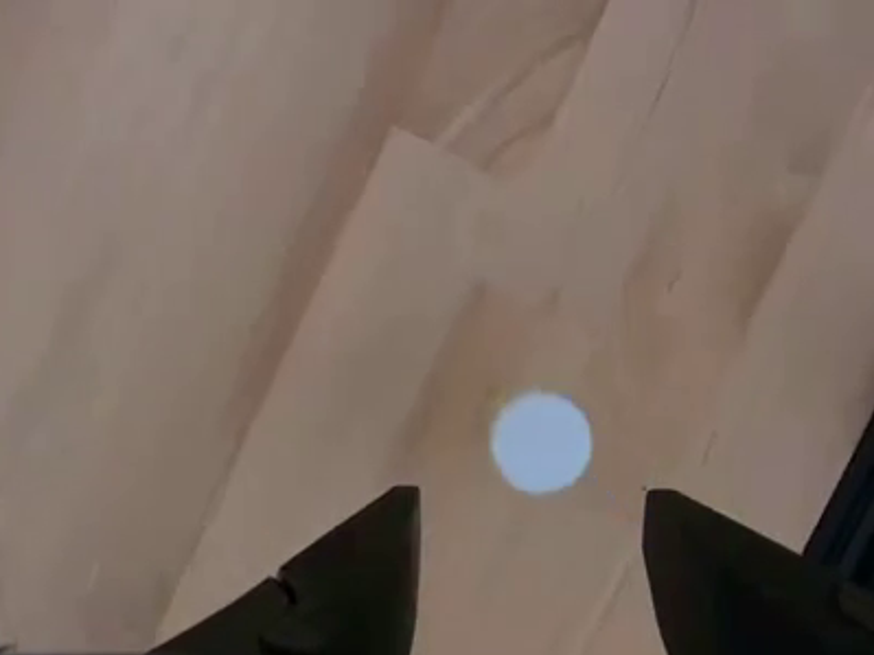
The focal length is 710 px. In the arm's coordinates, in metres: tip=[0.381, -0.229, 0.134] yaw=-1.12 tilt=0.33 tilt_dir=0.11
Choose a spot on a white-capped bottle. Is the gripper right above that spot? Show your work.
White-capped bottle: pixel (542, 445)
Going straight down, the gripper lands at: (462, 441)
Offset right in the picture: about 0.016 m
Offset up in the picture: about 0.005 m
Picture right, in the arm's axes = (cos(yaw), sin(yaw)) = (cos(-1.12), sin(-1.12)) = (0.436, -0.900)
Picture up, in the arm's axes = (-sin(yaw), cos(yaw)) = (0.900, 0.436)
Move = offset right * picture right + offset up * picture up = 0.016 * (0.436, -0.900) + 0.005 * (0.900, 0.436) = (0.011, -0.012) m
Target = tip + move = (0.381, -0.229) + (0.011, -0.012) = (0.392, -0.241) m
Distance to move = sqrt(0.011^2 + (-0.012)^2) = 0.016 m
Lined up (within 0.02 m)? 0.016 < 0.02, so yes
